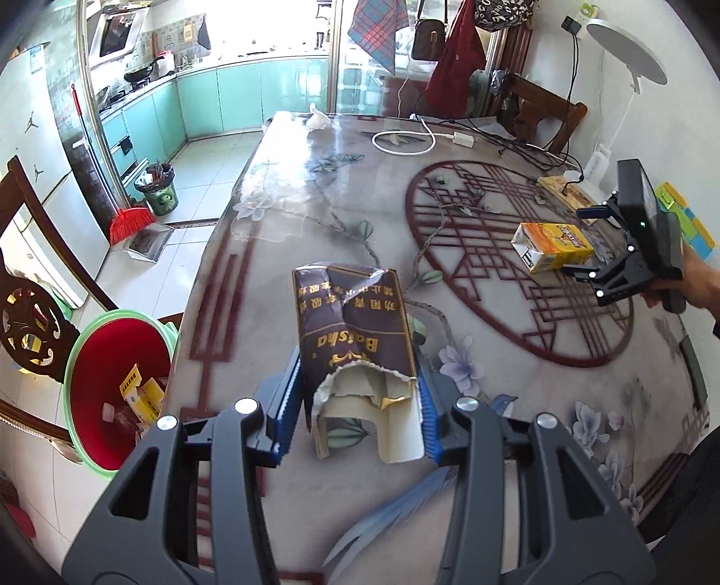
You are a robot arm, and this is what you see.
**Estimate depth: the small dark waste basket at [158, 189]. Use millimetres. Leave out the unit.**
1285

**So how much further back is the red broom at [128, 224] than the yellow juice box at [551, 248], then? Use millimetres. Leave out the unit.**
826

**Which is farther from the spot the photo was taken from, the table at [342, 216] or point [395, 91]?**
point [395, 91]

